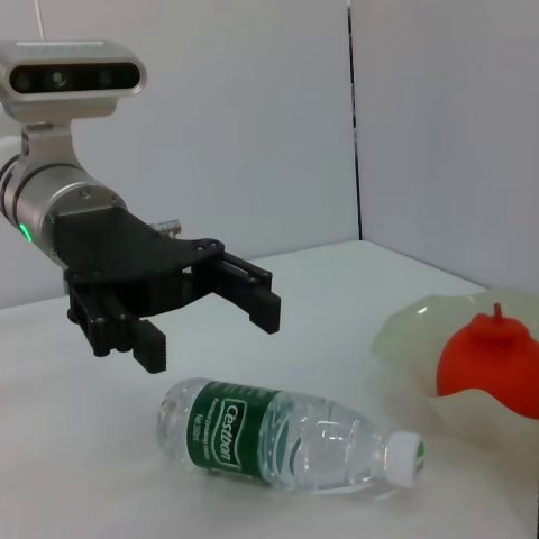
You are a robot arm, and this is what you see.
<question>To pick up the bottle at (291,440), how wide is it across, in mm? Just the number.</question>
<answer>58</answer>
